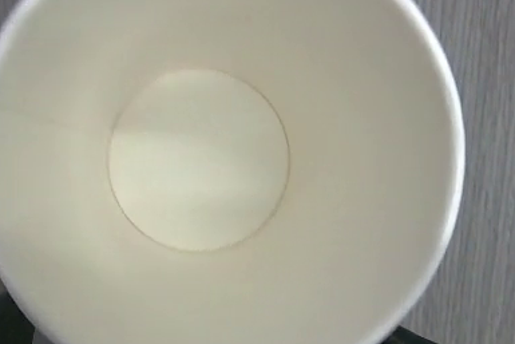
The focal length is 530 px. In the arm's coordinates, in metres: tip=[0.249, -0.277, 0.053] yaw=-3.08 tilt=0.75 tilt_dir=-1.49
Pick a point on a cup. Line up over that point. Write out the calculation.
Cup: pixel (217, 147)
Where the gripper would land: (178, 308)
Gap right in the image: about 0.013 m
Gap up in the image: about 0.046 m
Image right, in the arm's axes = (cos(yaw), sin(yaw)) = (cos(-3.08), sin(-3.08)) = (-0.998, -0.062)
Image up, in the arm's axes = (-sin(yaw), cos(yaw)) = (0.062, -0.998)
Move = gap right * image right + gap up * image up = 0.013 * (-0.998, -0.062) + 0.046 * (0.062, -0.998) = (-0.010, -0.047) m
Goal = tip + move = (0.249, -0.277) + (-0.010, -0.047) = (0.239, -0.324) m
Length of the move = sqrt((-0.010)^2 + (-0.047)^2) = 0.048 m
Lined up before moving (within 0.02 m)? 0.048 >= 0.02, so no
